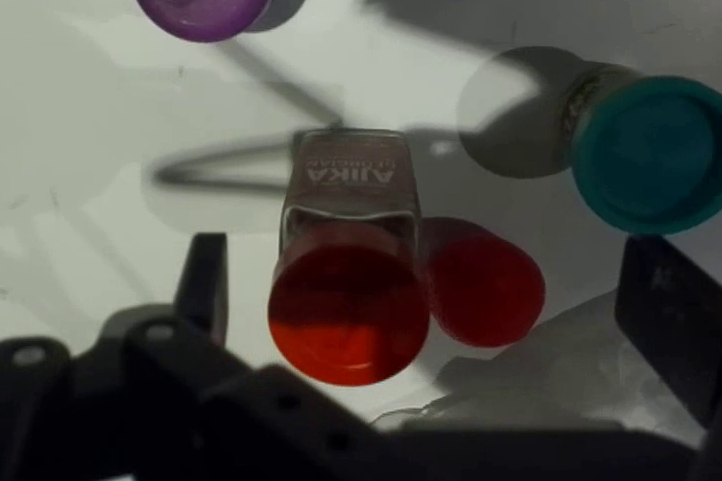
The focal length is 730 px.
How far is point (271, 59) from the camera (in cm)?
28.2
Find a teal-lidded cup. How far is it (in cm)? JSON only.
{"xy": [656, 142], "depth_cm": 23.0}
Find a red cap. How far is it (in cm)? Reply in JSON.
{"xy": [349, 317], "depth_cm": 19.7}
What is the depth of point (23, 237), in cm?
31.6
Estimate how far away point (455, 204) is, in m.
0.293
